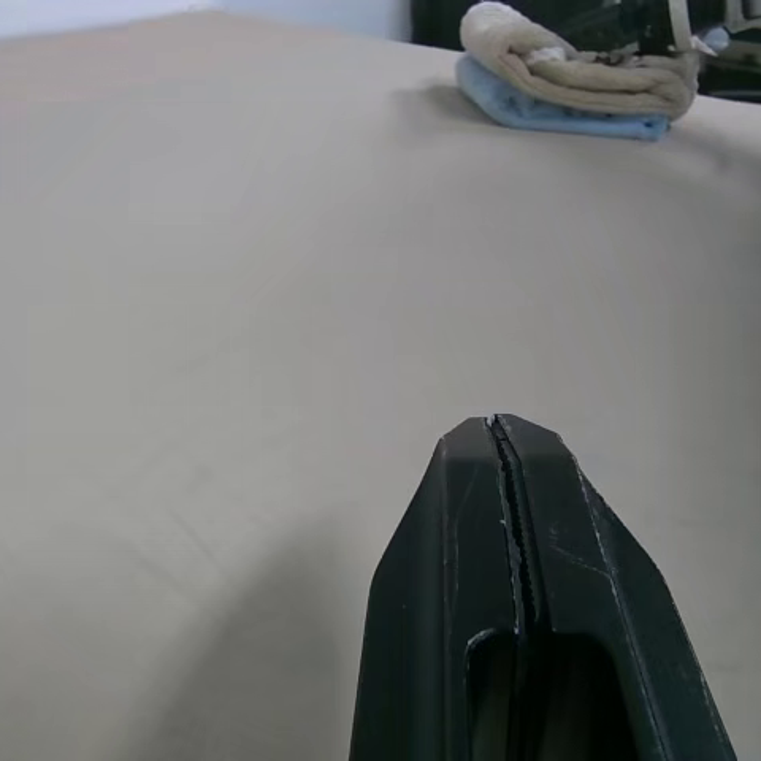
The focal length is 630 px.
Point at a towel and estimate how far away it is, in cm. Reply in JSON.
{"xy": [504, 103], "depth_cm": 45.7}
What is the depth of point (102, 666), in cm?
11.6
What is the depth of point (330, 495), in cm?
15.3
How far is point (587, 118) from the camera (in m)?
0.466
